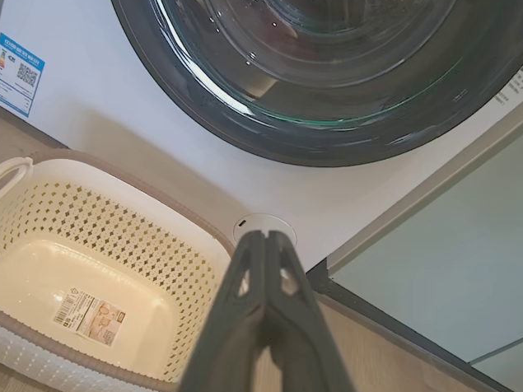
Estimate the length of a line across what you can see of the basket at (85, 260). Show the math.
True size ~ 25.0 cm
Edge pixels: (28, 376), (128, 176)
Size in the image = sqrt((128 - 28)**2 + (376 - 176)**2) = 224 px
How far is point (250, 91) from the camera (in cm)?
52.5
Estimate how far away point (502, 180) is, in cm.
58.4
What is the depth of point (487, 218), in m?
0.630
